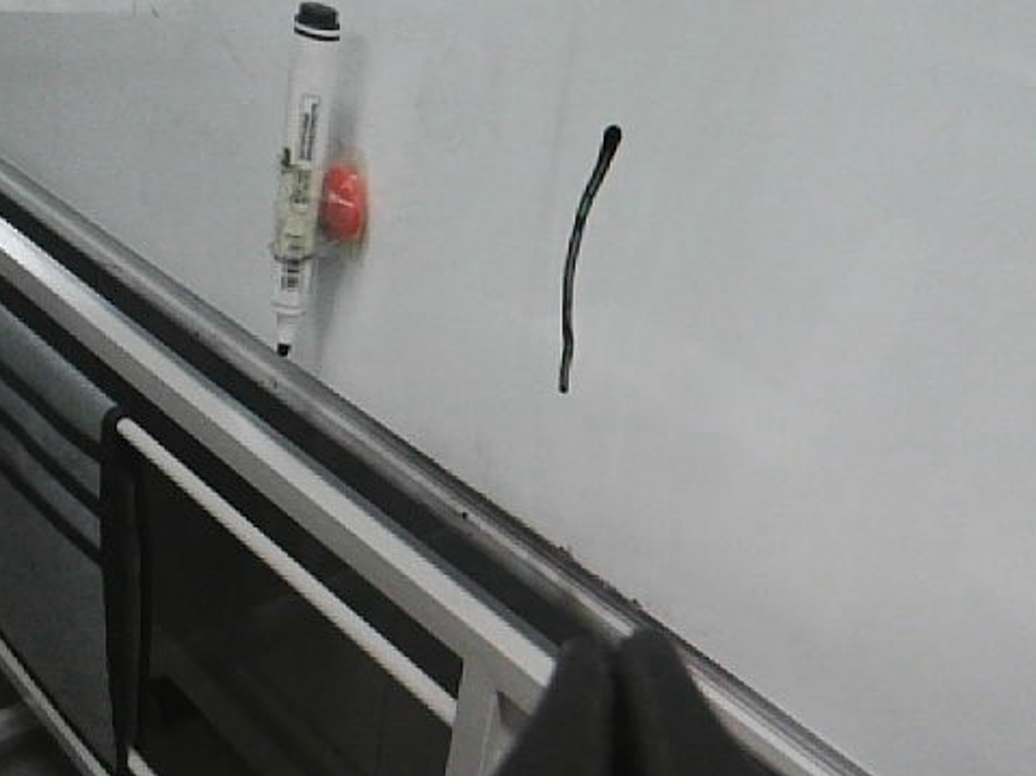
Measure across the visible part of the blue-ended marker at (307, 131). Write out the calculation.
True size ~ 13.4 cm
Endpoints: (284, 355), (320, 5)
Apparent size = sqrt((320 - 284)**2 + (355 - 5)**2) = 352 px
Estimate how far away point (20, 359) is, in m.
0.65
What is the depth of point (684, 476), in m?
0.32
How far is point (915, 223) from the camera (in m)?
0.26
